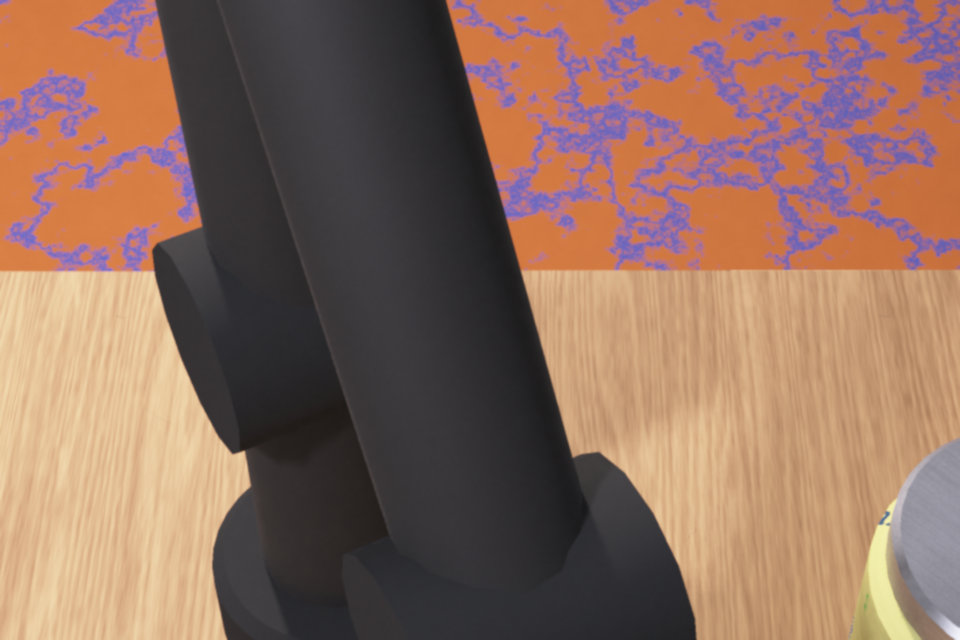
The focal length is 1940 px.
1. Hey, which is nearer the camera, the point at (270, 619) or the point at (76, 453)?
point at (270, 619)
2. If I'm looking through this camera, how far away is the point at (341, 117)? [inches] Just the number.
15
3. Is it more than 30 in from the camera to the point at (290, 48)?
no
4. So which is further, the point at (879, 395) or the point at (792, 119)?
point at (792, 119)
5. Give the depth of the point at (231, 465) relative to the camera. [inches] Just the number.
25
